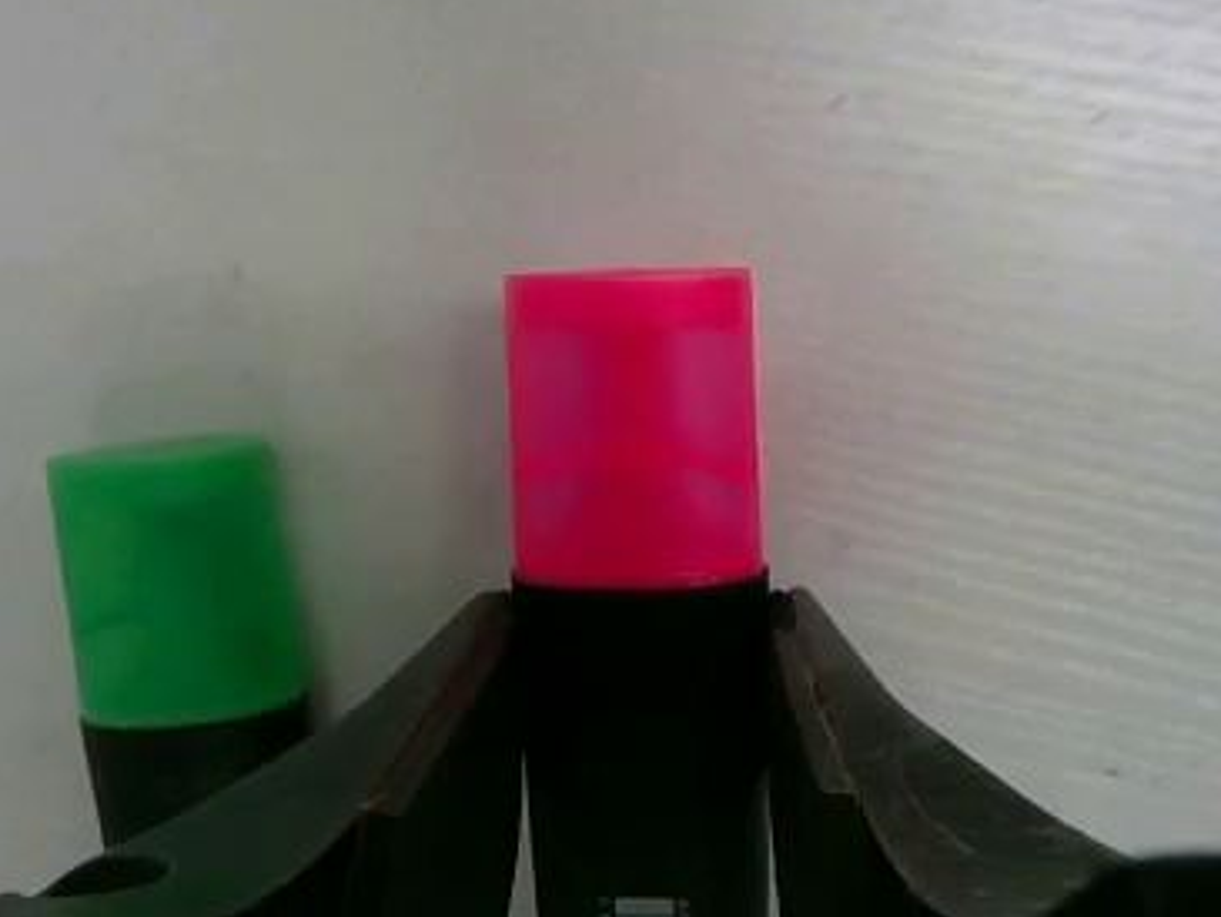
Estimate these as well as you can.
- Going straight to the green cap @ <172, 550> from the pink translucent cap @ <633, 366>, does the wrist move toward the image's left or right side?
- Left.
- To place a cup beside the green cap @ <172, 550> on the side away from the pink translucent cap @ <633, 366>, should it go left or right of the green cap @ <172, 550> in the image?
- Left.
